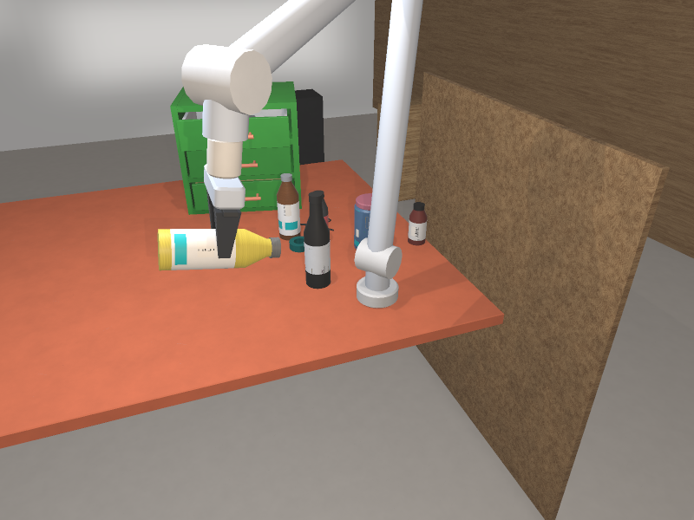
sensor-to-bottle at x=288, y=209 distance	4.6 feet
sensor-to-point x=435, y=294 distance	4.1 feet
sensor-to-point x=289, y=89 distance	5.3 feet
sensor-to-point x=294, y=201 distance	4.6 feet
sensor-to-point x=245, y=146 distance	4.7 feet
